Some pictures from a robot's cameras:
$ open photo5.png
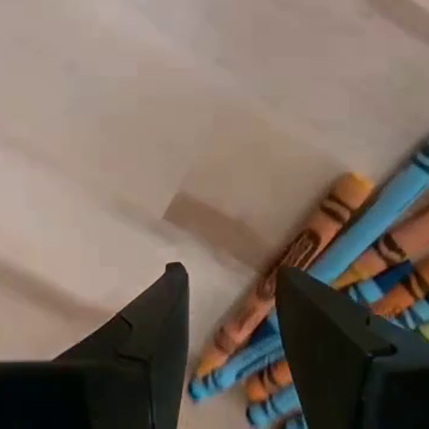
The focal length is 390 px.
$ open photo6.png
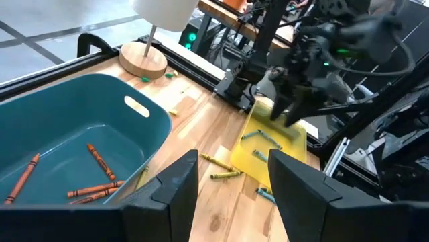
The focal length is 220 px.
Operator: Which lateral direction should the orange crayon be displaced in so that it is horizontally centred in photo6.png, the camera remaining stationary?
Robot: right
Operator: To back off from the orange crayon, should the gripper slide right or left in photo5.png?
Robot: left
